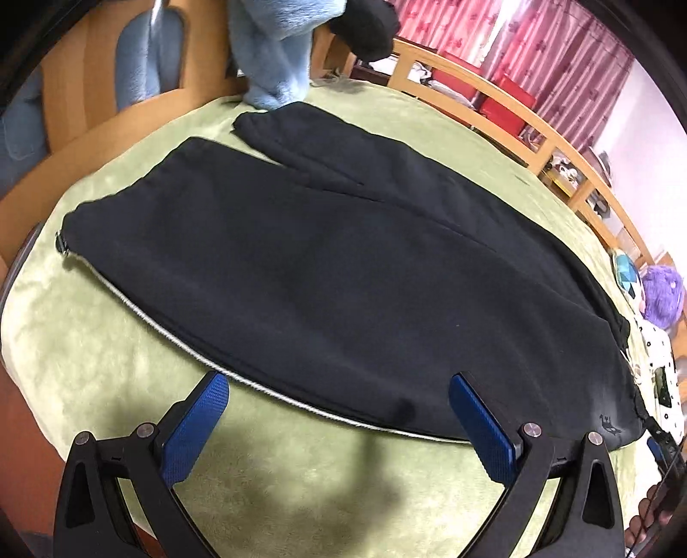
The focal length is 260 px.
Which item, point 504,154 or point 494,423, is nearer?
point 494,423

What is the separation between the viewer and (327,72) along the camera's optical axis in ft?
2.34

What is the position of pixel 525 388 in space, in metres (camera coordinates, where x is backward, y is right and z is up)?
(-0.199, 0.181, -0.087)

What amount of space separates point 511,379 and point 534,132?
2.54 metres

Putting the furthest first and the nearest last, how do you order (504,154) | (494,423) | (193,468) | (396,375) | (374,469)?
(504,154) → (396,375) → (374,469) → (193,468) → (494,423)

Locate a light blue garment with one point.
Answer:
(275, 56)

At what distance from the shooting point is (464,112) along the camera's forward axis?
30.03 inches

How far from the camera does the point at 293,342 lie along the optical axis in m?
0.17

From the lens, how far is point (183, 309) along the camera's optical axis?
151 mm

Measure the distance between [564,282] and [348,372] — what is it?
1.591 feet

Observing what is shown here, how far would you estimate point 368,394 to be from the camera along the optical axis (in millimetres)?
160

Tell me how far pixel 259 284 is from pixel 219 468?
12.7cm

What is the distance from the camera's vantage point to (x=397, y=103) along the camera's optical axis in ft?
2.33

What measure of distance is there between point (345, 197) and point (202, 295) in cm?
17.5

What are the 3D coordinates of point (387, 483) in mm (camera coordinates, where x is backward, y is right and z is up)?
(-135, 30, -116)

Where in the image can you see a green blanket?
(107, 365)

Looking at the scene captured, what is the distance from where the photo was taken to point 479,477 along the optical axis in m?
0.15

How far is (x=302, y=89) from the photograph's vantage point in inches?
16.58

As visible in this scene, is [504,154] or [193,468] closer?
[193,468]
